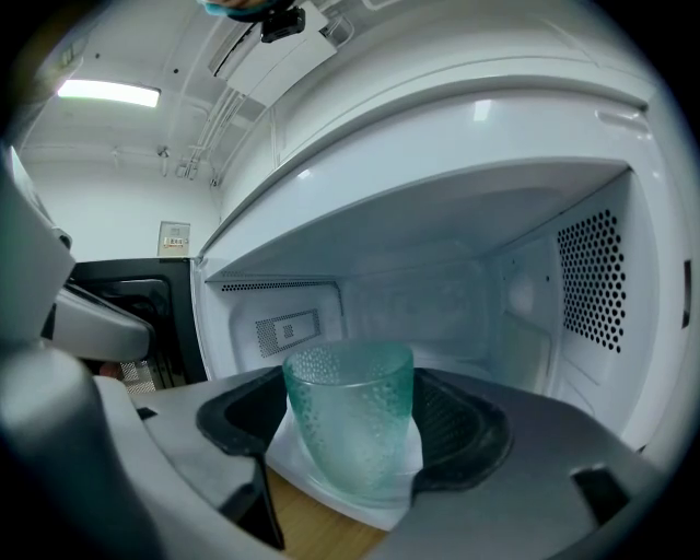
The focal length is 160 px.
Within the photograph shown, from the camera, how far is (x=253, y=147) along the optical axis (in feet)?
4.643

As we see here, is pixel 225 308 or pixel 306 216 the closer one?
pixel 306 216

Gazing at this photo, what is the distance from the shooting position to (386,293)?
32.3 centimetres

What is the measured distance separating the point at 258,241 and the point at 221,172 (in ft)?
9.749

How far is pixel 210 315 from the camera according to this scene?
0.460 feet

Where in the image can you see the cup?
[351,421]

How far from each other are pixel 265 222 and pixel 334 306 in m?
0.285

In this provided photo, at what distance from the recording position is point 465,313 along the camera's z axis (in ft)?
0.796

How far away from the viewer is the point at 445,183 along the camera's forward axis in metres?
0.039

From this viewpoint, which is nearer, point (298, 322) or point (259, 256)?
point (259, 256)

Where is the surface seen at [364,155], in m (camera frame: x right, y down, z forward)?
(0.005, -0.042, 0.046)

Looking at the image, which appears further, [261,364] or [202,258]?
[261,364]

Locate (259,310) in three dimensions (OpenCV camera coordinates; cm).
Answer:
(-12.4, 3.7, 21.0)

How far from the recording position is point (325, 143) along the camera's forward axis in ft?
0.170

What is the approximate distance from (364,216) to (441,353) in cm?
29.6

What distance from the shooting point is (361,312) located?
1.151ft

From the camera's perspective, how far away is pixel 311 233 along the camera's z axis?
2.88 inches

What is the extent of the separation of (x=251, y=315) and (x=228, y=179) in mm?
2769
